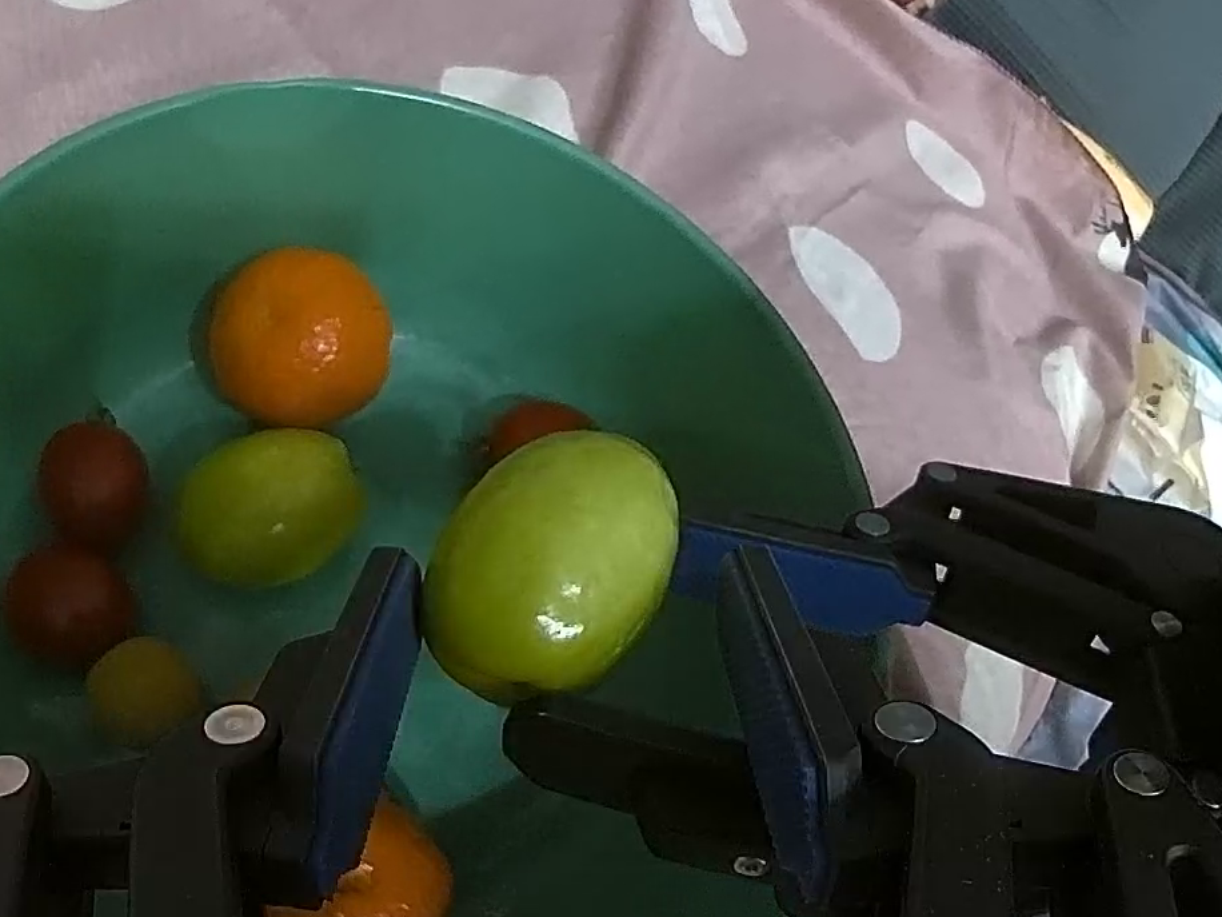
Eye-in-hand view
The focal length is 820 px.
To get to the big green fruit at 548,571, which way along the depth axis does the smaller green fruit at 266,511 move, closer to the camera or farther from it?
closer
In this wrist photo, which way must the smaller green fruit at 266,511 be shifted sideways to sit at the horizontal centre?
right
I need the big green fruit at 548,571 at the smaller green fruit at 266,511. Do I move it left or right in the picture?
left
Is the big green fruit at 548,571 narrow enough to fit between the fingers when they open to 5 cm? Reply YES or NO.
YES.
Keeping the smaller green fruit at 266,511 where it is, which way must the bowl at 526,270 be moved to reach it, right or left?
left
Looking at the big green fruit at 548,571, would the bowl at 526,270 have to come closer to the camera or go farther from it to end up there?
closer
In image coordinates, must the smaller green fruit at 266,511 move up or down to reach the bowl at 526,270?
up
